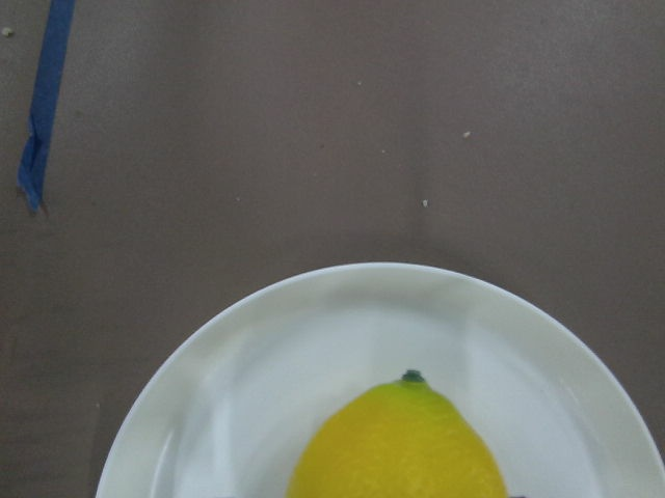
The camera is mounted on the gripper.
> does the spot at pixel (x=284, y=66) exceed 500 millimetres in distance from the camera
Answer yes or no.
No.
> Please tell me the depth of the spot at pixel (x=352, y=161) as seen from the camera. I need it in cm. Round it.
~21 centimetres.
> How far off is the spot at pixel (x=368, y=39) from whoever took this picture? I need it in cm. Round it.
~21 centimetres.
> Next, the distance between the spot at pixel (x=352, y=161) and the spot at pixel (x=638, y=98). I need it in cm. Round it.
~13 centimetres.
